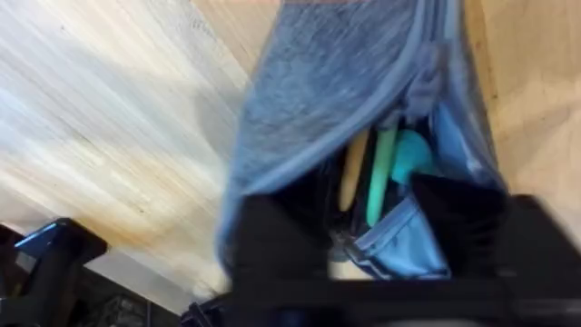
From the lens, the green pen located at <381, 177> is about 7.1 in away.
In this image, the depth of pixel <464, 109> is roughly 5.3 in.
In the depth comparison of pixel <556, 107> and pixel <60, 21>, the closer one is pixel <60, 21>.
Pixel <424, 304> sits 3.3 in from the camera.
